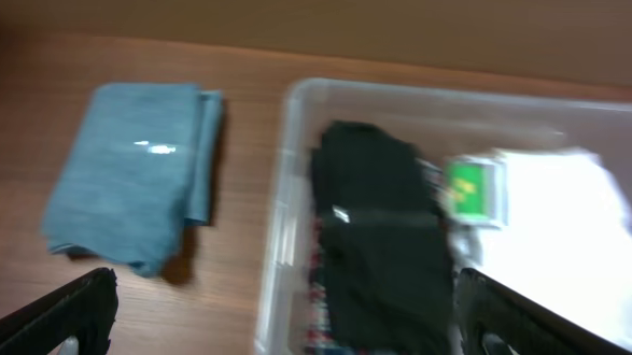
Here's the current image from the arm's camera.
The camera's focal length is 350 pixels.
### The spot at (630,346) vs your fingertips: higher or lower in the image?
Lower.

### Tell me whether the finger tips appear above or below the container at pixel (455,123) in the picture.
Below.

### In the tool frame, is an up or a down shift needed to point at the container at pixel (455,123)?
Down.

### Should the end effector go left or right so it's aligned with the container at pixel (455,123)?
Right.

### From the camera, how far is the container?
37.7 centimetres.

